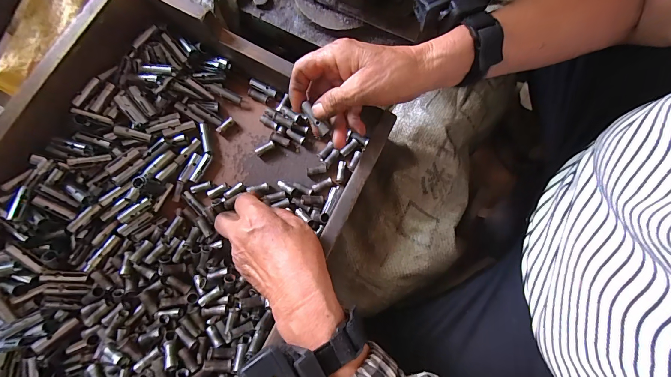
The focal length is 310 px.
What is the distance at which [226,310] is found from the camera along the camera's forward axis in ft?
1.065

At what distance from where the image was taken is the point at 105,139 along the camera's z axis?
0.339 metres

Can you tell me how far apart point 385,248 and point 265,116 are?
21.7 cm

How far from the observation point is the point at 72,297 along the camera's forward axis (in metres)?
0.312

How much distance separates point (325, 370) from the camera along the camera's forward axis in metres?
0.224

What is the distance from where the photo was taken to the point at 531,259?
33.0cm

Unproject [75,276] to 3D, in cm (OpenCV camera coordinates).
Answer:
(-26.6, 9.0, 31.7)

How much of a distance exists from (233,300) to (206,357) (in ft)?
0.183

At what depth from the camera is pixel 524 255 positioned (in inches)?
13.50

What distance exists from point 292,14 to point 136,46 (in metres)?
0.184

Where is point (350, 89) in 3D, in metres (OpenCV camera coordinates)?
(0.013, -0.085, 0.267)

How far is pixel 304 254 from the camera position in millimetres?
254

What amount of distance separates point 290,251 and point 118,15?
32.0 centimetres

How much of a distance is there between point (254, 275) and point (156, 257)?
0.442ft

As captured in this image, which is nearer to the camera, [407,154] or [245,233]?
[245,233]

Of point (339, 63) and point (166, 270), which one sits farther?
point (166, 270)

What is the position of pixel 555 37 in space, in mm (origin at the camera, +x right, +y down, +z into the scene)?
(198, -136, 279)

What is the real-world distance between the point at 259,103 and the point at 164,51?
11.8 centimetres

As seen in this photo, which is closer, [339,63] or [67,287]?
[339,63]

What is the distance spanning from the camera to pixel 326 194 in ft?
1.237

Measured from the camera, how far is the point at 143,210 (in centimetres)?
33.9
